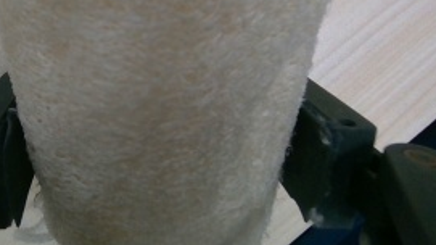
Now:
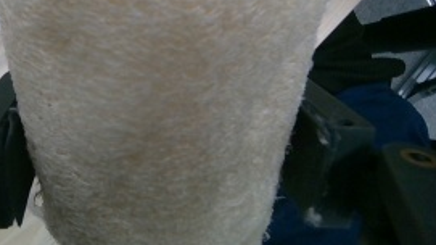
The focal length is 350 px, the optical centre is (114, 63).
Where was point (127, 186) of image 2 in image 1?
moved
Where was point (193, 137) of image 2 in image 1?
moved
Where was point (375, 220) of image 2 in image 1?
on the gripper
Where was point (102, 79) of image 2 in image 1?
moved
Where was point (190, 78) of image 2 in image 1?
moved
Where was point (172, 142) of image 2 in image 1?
moved
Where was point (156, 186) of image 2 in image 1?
moved
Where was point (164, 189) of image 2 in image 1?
moved
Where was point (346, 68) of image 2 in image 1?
out of view
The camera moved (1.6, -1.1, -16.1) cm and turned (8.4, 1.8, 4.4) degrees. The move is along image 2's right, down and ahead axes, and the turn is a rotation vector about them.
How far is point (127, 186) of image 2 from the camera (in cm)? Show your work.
In image 1: it moved, so can't triangulate
Depth ~ 6.1 cm
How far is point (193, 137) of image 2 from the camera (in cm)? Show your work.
In image 1: it moved, so can't triangulate
Depth ~ 5.6 cm
